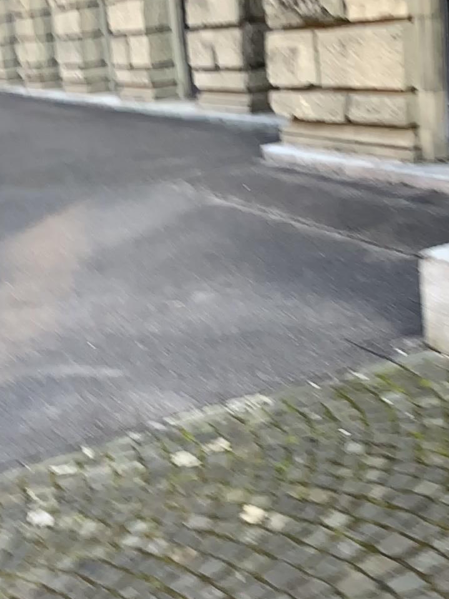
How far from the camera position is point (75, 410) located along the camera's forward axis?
3985 millimetres

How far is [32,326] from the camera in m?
4.80

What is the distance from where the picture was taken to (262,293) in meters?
4.98

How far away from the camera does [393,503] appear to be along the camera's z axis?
3081mm

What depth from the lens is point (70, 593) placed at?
2.80 m

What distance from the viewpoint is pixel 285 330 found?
4.54m

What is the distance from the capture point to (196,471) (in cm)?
342

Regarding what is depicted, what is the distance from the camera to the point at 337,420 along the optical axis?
3696 mm

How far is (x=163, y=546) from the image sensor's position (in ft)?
9.80
